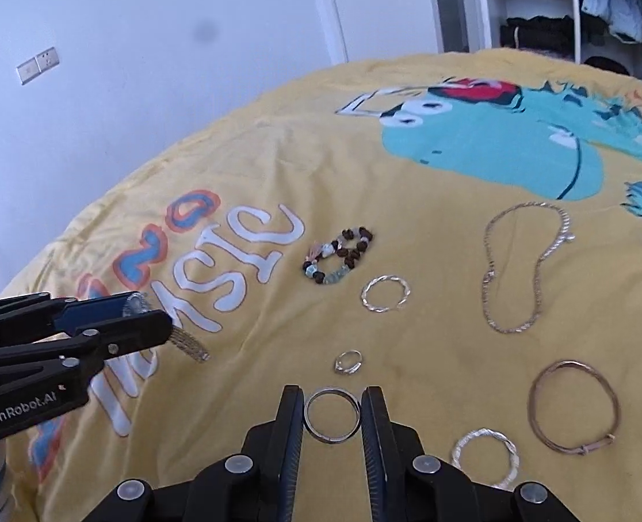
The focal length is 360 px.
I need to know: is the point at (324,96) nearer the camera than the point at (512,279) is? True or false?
false
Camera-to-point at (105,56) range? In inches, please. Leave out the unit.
42.4
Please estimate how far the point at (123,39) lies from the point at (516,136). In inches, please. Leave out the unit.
59.1
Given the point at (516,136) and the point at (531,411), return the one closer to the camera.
point at (531,411)
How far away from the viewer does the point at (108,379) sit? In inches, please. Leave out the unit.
10.1
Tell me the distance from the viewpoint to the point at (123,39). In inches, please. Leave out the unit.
43.6
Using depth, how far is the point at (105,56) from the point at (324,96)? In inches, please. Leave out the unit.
41.7
